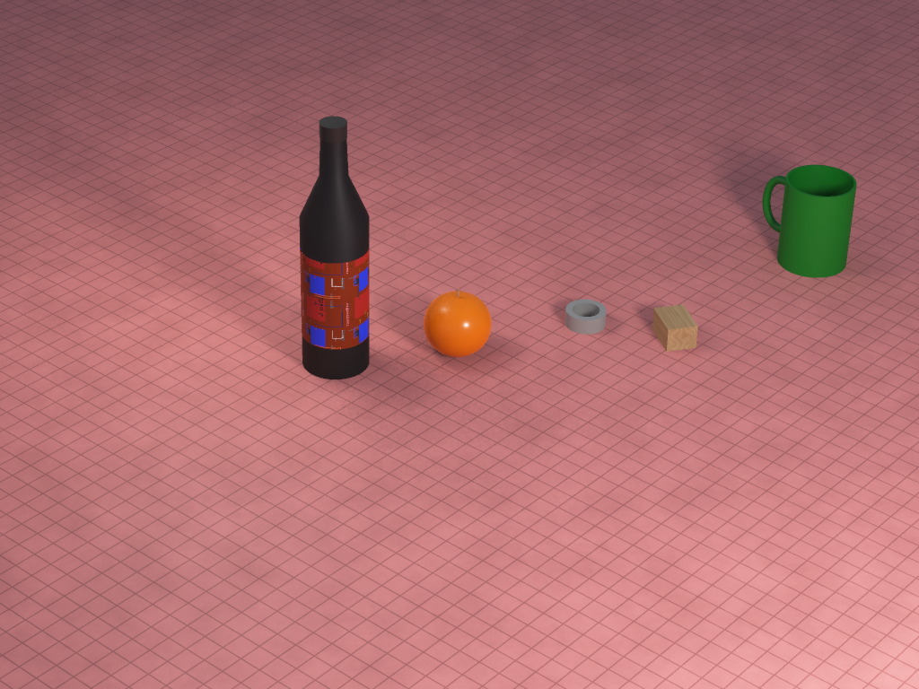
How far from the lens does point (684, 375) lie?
2.471 m

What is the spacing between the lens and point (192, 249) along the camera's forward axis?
2.691 m

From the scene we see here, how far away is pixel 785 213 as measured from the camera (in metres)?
2.650

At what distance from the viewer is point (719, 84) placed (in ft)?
10.250

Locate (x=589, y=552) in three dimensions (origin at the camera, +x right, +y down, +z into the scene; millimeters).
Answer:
(130, 208, 2190)

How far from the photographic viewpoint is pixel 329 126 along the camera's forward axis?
2314mm

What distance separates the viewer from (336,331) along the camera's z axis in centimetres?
241.6

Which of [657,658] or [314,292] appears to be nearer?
[657,658]

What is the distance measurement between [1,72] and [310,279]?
92.5cm

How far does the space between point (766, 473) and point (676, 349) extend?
0.253 meters

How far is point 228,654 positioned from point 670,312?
744mm

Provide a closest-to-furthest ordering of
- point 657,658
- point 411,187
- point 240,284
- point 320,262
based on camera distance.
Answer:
point 657,658 → point 320,262 → point 240,284 → point 411,187

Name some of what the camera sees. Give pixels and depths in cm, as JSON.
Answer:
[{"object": "bottle", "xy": [335, 265], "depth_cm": 237.1}, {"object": "block", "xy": [675, 327], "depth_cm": 250.2}]

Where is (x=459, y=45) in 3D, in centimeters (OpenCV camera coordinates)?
(-0.1, -44.0, 322.1)

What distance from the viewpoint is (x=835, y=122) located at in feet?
9.936

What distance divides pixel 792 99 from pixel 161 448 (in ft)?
3.889

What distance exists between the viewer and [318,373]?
2451 mm

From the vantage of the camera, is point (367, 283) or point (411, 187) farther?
point (411, 187)
